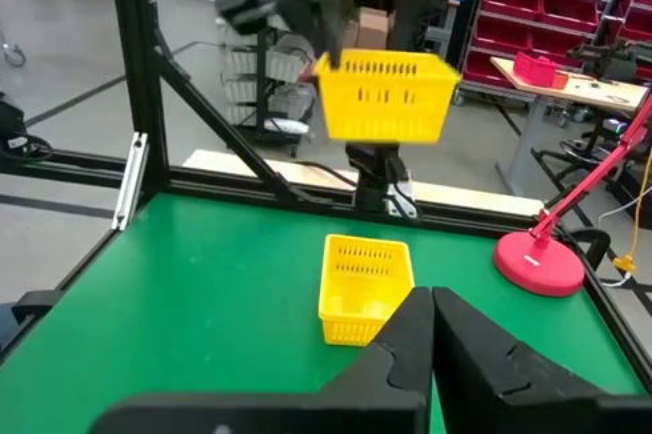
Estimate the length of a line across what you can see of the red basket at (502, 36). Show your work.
Actual size ~ 49.5 cm
Opposite edges: (475, 30), (529, 42)
Size in the image = sqrt((529 - 475)**2 + (42 - 30)**2) = 55 px
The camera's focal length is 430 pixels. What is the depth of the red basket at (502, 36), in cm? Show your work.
Distance from the camera = focal length * actual size / size in the image = 430 * 49.5 / 55 = 387.0 cm
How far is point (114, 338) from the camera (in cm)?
45.8
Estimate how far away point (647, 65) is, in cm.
320.5
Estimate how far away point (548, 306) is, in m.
0.635
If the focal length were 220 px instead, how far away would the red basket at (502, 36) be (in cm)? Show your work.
Distance from the camera = focal length * actual size / size in the image = 220 * 49.5 / 55 = 198.0 cm
